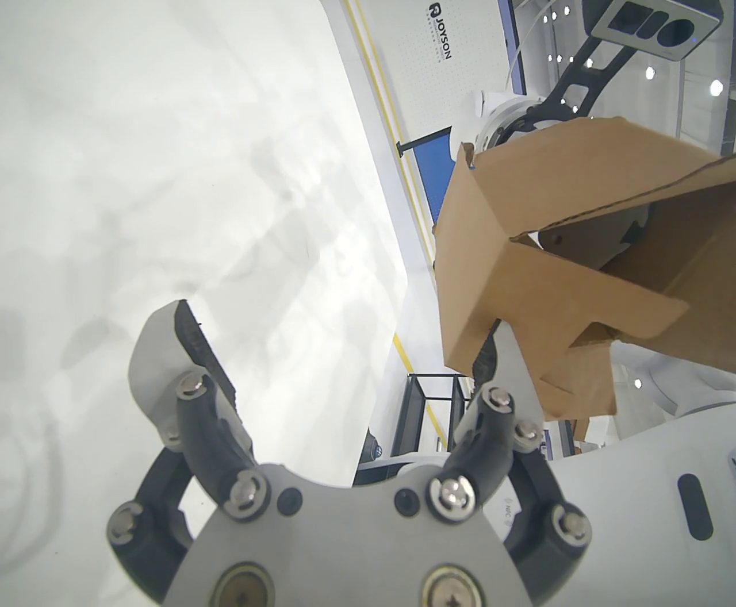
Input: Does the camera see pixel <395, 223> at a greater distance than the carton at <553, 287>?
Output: Yes.
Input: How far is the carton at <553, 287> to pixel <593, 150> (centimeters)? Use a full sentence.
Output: distance from the carton at <553, 287> to pixel <593, 150> is roughly 7 cm
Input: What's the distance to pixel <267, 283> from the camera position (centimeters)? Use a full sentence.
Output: Pixel <267, 283> lies at roughly 28 cm from the camera.
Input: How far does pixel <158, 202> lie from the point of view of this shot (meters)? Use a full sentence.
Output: The depth of pixel <158, 202> is 0.19 m.
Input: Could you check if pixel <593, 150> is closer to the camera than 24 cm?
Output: Yes.
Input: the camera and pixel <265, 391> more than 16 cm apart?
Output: Yes.
